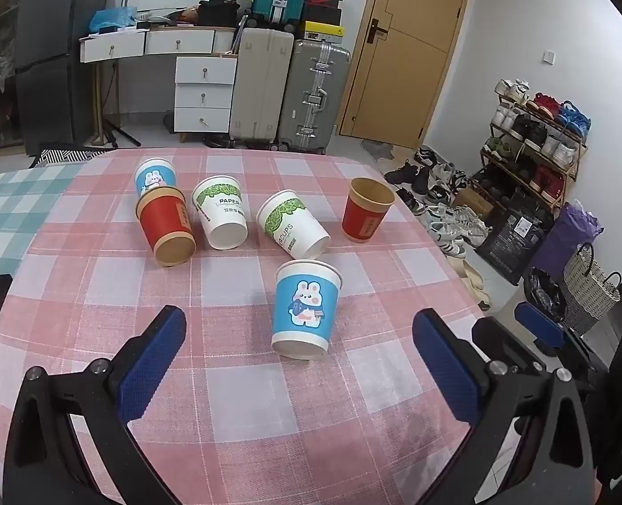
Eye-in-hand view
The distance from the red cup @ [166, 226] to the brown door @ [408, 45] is 2.49 meters.
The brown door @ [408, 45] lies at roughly 1.74 meters from the camera.
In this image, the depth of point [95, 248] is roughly 0.29 meters.
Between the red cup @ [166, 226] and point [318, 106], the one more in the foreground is the red cup @ [166, 226].
